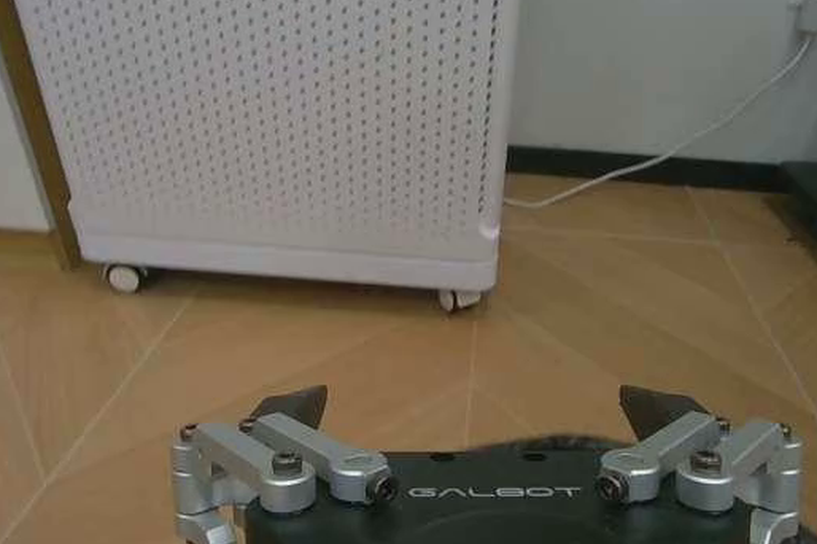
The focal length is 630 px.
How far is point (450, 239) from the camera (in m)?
0.783
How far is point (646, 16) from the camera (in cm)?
112.0
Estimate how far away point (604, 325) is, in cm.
86.4
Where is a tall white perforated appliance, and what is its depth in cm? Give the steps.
Location: (272, 45)
Endpoints: (38, 77), (509, 77)
Apparent span = 509 - 38 = 471 px
Physical span ≈ 54.4 cm
Depth = focal length × physical span / apparent span = 630 × 54.4 / 471 = 72.8 cm
